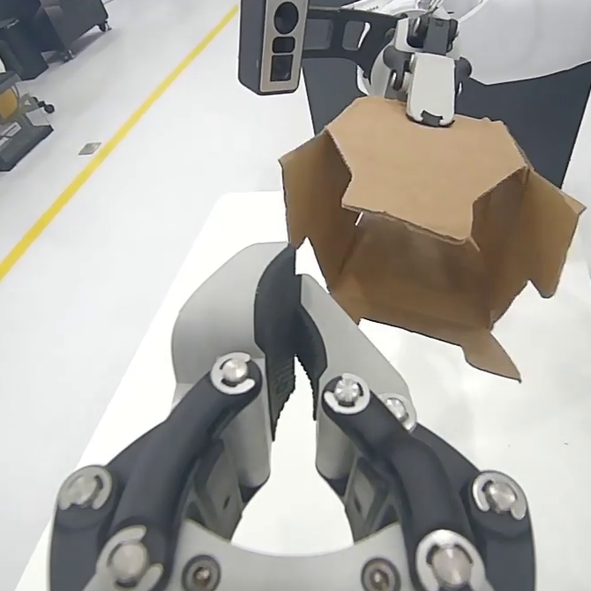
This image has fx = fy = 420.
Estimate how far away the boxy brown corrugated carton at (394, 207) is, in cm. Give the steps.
Real size ≈ 10.7 cm
Opposite edges: (280, 162), (560, 273)
Size in the image = √((560 - 280)² + (273 - 162)²) = 301 px
Distance from the camera = focal length × real size / size in the image = 420 × 10.7 / 301 = 14.9 cm
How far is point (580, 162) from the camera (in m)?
1.642
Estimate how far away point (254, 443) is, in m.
0.088
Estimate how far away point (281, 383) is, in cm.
11.2
